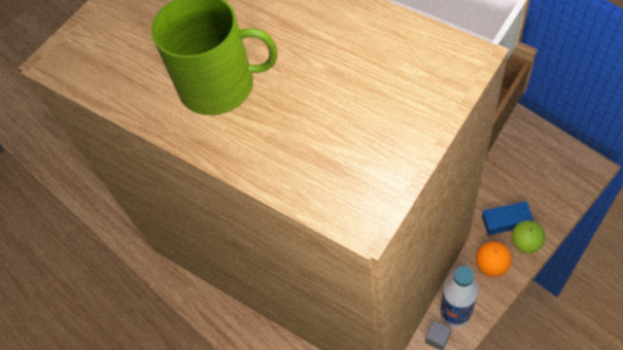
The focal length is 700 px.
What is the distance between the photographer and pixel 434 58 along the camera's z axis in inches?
32.44

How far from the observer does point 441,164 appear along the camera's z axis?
76.7 centimetres

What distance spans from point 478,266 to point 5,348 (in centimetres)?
164.4

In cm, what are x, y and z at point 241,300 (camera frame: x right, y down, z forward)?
(-12.4, 22.2, 124.8)

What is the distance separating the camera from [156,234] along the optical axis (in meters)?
1.203

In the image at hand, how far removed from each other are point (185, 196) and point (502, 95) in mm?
644

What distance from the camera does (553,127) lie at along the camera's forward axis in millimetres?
1384

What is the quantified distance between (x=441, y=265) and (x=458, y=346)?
168mm

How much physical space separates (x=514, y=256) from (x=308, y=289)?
495 millimetres

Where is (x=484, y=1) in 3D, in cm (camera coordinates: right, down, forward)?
(23.7, -23.8, 94.0)

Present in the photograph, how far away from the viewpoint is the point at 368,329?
0.926m

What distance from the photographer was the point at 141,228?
4.036ft

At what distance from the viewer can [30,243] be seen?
240.9 centimetres

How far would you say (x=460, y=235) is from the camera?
3.844ft

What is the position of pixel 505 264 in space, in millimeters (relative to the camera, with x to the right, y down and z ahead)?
(339, 156, 1199)

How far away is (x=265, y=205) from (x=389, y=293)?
0.202 metres

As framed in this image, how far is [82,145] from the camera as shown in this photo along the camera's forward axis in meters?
0.994

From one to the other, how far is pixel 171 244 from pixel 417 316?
432 mm
